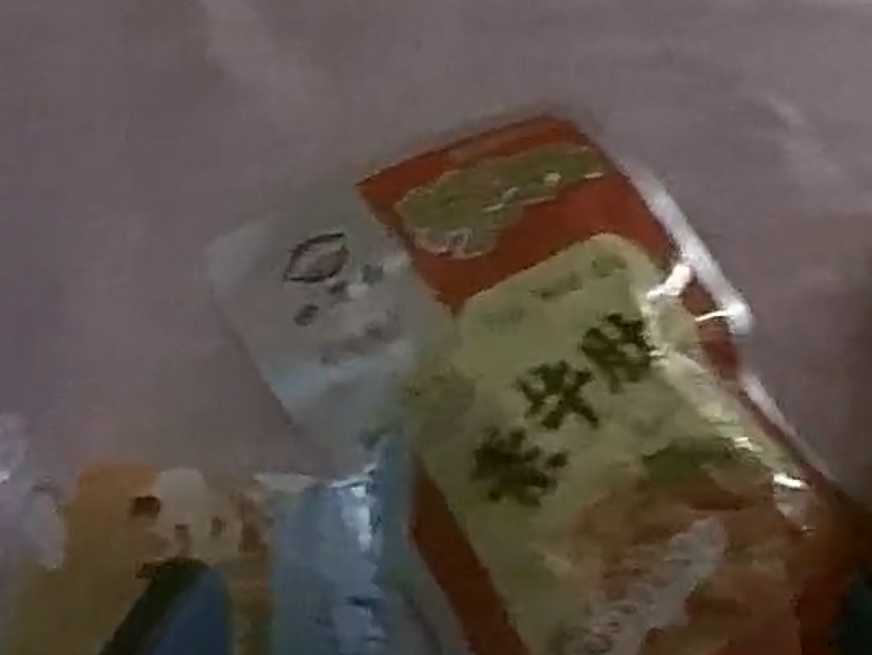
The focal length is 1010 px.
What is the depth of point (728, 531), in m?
0.147
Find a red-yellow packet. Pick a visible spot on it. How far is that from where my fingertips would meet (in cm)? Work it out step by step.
Where the fingertips would meet: pixel (526, 569), depth ≈ 13.1 cm
Red-yellow packet: pixel (635, 562), depth ≈ 14.4 cm
Forward = object depth − fingertip depth = 14.4 − 13.1 = 1.3 cm
Right of the fingertips ≈ 1.6 cm
Down from the fingertips ≈ 0.3 cm
Distance = √(forward² + right² + down²) = √(1.3² + 1.6² + 0.3²) = 2.1 cm
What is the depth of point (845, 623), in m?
0.103
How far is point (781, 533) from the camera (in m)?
0.149
